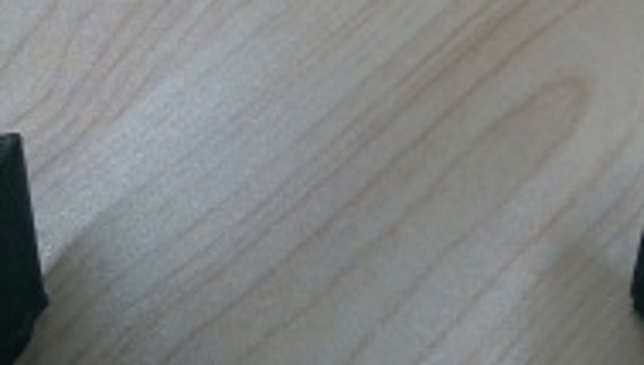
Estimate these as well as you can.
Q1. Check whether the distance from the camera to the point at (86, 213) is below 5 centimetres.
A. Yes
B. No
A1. B.

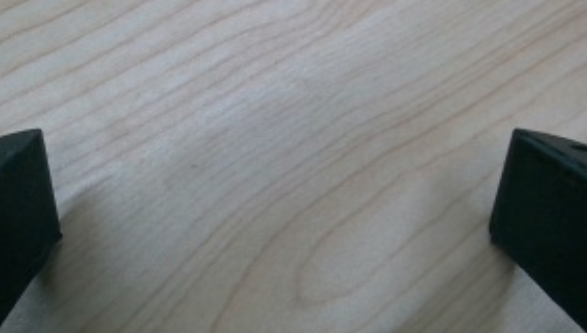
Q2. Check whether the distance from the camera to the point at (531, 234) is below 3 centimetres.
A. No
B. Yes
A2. A.

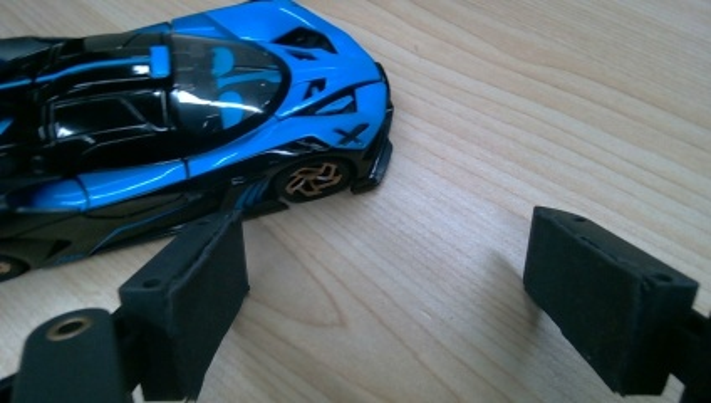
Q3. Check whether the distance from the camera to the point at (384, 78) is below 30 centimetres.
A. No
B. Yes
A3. B.

